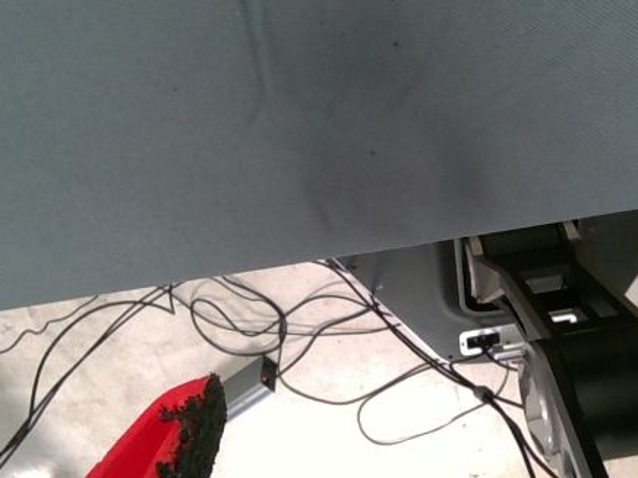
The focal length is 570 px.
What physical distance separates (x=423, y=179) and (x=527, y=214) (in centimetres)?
4.7

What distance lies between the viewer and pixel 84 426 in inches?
61.68

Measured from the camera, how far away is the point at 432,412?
4.986 ft

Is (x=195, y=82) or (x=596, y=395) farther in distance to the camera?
(x=596, y=395)

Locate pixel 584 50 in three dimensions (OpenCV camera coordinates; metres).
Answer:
(0.091, -0.065, 0.189)

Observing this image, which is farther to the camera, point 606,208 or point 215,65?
point 606,208

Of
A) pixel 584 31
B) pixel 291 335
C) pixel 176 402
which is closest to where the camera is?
pixel 176 402

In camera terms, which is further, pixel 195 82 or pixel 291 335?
pixel 291 335

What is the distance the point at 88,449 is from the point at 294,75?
5.493ft

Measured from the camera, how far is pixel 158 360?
1.441 m

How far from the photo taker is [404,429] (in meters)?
1.553

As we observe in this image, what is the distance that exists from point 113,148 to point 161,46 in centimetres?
4.1

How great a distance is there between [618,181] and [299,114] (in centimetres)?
12.7

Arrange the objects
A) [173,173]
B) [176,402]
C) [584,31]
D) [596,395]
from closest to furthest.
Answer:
[176,402] < [584,31] < [173,173] < [596,395]

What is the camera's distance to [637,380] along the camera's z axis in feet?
1.493

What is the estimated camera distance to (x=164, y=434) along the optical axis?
7.9 cm

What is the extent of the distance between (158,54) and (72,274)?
99 millimetres

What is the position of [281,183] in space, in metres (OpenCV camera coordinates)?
(-0.013, -0.021, 0.217)

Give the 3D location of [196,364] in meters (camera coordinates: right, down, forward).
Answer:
(-0.300, 0.315, 1.445)

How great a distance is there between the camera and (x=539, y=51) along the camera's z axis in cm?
19.0

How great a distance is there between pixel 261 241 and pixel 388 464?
5.149 feet

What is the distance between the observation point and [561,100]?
7.81 inches

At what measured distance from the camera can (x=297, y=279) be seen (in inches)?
51.56
